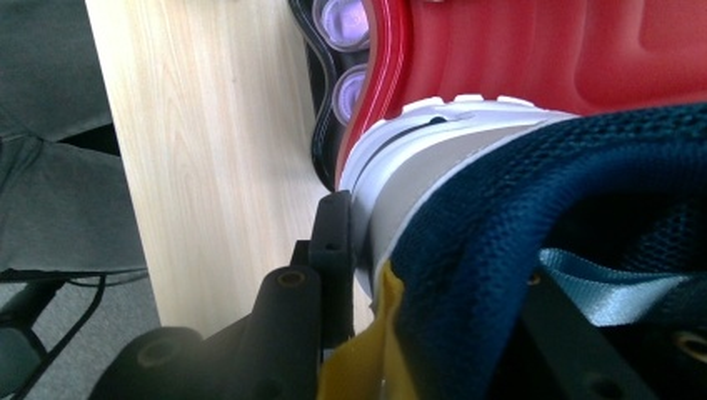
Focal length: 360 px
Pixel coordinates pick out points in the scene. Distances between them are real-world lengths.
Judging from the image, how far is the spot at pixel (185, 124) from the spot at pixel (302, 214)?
189 millimetres
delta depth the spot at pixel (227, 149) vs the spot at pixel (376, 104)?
286 millimetres
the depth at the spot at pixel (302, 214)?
505 millimetres
